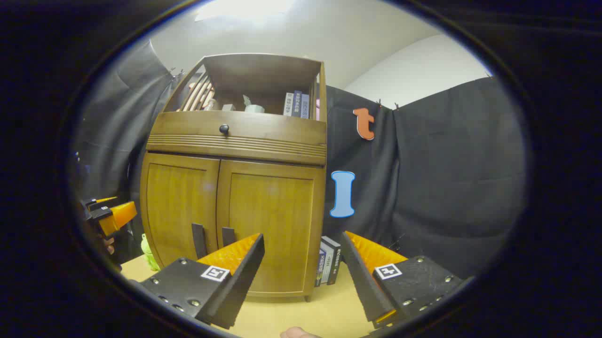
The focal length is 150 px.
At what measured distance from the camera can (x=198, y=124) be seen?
0.345 meters

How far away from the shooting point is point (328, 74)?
1.901 meters

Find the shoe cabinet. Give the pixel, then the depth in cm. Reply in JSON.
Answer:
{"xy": [235, 202], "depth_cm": 34.6}

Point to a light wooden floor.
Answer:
(324, 312)

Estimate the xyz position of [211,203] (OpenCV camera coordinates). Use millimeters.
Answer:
(-231, 91, 330)

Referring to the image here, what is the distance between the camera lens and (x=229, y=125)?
370mm

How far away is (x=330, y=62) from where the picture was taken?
1627 millimetres

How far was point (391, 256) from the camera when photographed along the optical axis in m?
0.090

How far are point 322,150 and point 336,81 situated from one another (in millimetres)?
2383

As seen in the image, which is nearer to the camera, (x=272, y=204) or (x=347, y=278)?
(x=272, y=204)

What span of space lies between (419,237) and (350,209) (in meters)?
0.538

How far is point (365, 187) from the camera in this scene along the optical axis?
1021mm

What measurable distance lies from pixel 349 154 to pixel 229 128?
0.881 metres

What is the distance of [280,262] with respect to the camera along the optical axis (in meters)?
0.357

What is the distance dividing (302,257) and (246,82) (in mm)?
955

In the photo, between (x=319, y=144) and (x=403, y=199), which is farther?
(x=403, y=199)

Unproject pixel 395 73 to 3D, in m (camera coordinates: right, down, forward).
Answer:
(0.997, -1.200, 1.026)

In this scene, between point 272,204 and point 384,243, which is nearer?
point 272,204

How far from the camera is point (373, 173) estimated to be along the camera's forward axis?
3.388ft
